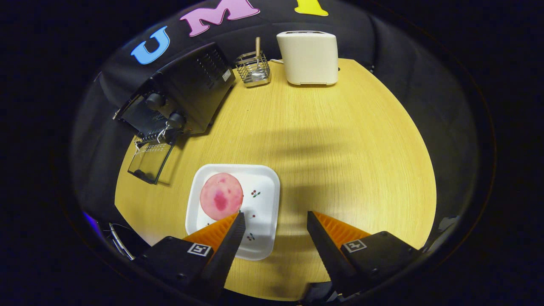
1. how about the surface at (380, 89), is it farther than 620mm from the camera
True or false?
false
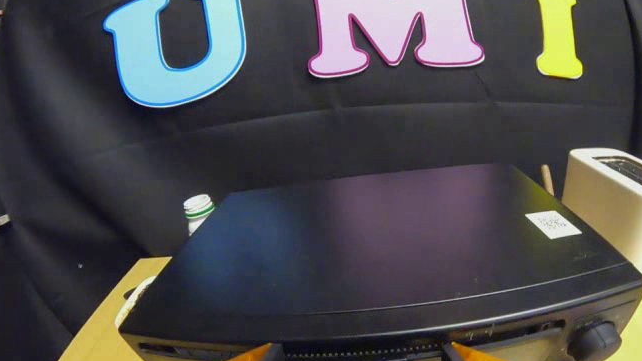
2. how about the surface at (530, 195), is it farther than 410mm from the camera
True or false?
false
